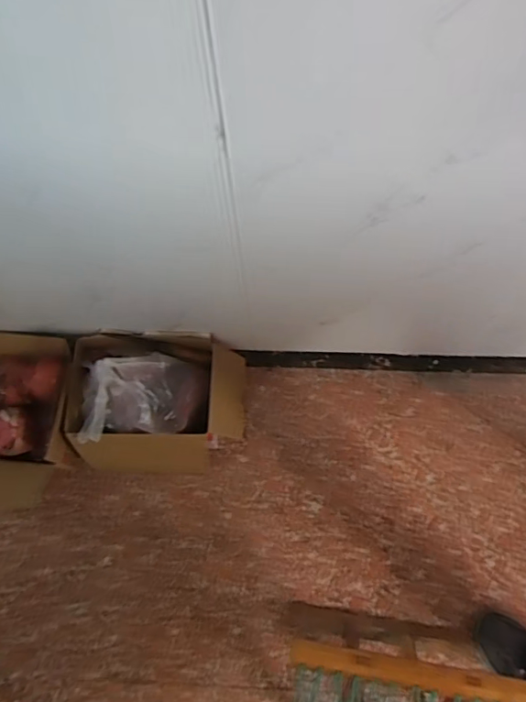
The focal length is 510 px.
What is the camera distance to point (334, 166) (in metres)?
0.492

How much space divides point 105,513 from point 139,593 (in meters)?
0.162

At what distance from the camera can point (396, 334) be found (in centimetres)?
92.5

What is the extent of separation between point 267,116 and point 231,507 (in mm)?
763

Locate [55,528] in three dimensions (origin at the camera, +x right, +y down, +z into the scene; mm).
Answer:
(-402, 343, 995)

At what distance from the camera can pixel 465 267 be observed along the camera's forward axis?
0.681 metres

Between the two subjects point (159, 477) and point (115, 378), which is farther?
point (159, 477)

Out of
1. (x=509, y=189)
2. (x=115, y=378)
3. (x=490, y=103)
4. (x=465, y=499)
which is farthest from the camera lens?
(x=465, y=499)

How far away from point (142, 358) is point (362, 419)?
46.7 centimetres

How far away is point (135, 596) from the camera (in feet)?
3.151

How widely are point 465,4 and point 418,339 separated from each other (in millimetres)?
659

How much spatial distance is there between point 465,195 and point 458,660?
806mm

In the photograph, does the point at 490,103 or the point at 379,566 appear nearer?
the point at 490,103

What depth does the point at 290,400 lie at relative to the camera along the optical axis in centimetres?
108.0

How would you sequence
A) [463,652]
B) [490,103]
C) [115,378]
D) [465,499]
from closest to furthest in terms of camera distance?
[490,103] → [115,378] → [463,652] → [465,499]

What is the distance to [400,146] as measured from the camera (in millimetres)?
468

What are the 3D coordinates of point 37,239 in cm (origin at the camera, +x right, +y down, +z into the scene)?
(-28.1, -13.8, 63.9)

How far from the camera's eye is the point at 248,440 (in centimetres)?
104.7

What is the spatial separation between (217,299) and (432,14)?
1.695 feet

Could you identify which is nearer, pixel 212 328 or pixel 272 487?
pixel 212 328

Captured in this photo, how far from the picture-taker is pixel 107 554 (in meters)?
0.984

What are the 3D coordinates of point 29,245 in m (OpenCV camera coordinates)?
(-0.295, -0.134, 0.651)

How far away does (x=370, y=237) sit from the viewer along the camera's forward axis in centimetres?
61.3
